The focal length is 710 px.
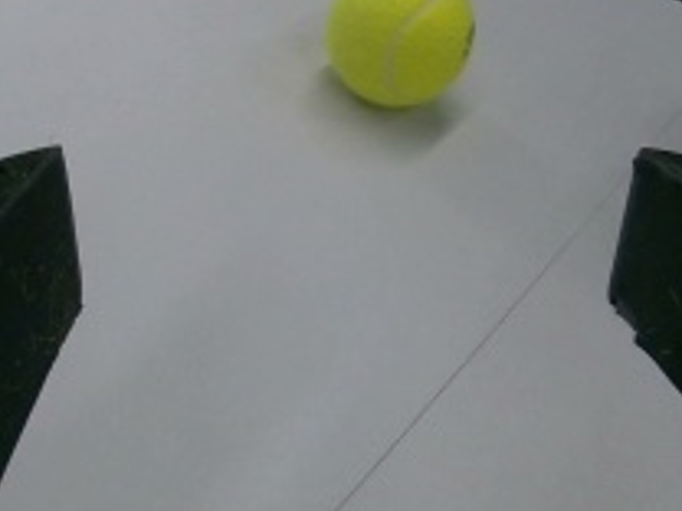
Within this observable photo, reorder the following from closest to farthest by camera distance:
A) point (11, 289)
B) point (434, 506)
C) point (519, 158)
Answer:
1. point (11, 289)
2. point (434, 506)
3. point (519, 158)

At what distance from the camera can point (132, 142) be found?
0.283 meters

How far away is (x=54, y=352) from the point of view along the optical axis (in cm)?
9.4

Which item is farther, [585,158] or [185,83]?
[585,158]

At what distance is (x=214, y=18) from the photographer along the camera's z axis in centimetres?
35.4

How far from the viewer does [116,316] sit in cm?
23.1

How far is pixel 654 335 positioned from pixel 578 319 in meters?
0.194

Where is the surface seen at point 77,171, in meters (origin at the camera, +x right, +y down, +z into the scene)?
(-0.101, -0.032, 0.266)

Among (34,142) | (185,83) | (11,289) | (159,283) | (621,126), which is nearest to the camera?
(11,289)

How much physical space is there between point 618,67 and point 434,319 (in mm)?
242

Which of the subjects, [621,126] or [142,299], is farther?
[621,126]

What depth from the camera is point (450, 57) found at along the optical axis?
306mm

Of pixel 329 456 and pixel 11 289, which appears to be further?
pixel 329 456

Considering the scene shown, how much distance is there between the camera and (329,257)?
0.271 metres

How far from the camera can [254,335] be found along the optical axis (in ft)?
0.786

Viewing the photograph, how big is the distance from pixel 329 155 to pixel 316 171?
13 mm

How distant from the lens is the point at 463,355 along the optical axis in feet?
0.846

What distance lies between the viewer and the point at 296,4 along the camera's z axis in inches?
14.92

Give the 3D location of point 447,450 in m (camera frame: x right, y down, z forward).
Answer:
(0.034, 0.063, 0.232)

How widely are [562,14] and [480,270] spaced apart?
237mm

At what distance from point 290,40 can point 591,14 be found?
0.216m

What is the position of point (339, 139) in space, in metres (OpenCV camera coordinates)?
(-0.001, -0.052, 0.317)
